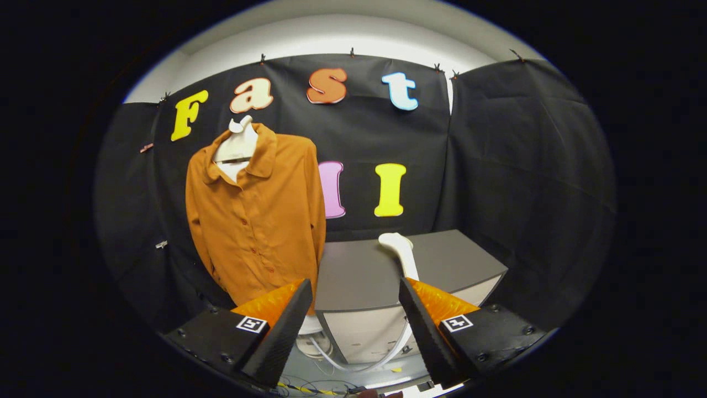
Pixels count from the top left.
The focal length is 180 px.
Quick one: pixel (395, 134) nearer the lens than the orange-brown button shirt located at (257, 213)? No.
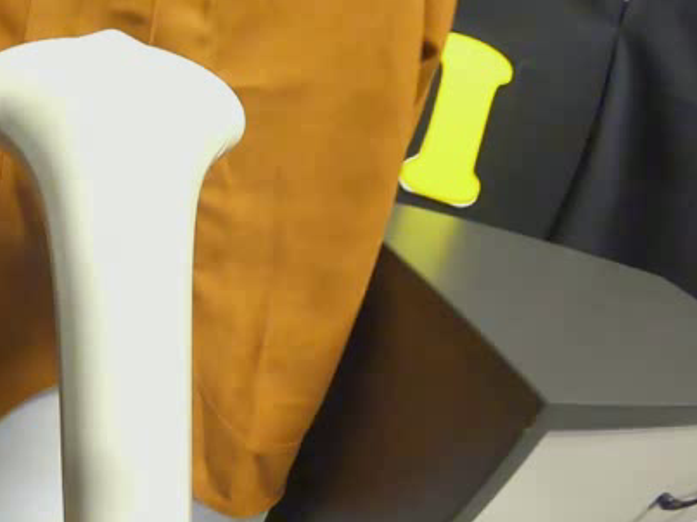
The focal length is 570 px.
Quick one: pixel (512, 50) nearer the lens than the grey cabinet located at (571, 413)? No.
